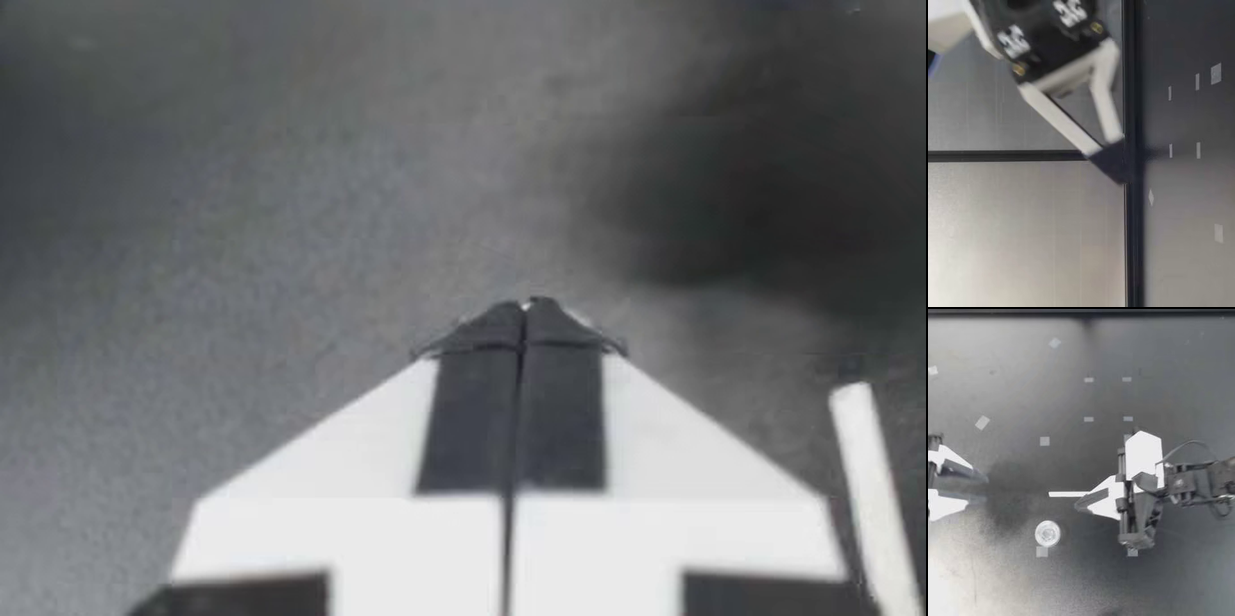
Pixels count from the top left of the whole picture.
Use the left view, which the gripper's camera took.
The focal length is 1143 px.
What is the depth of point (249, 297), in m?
0.375
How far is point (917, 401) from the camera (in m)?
0.298
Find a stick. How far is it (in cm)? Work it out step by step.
Position in the image: (880, 531)
Opposite edges: (860, 550), (907, 540)
Size in the image = √((907 − 860)² + (550 − 540)²) = 48 px
Real size ≈ 1.2 cm
Depth = focal length × real size / size in the image = 1143 × 1.2 / 48 = 28.6 cm
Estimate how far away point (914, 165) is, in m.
0.337
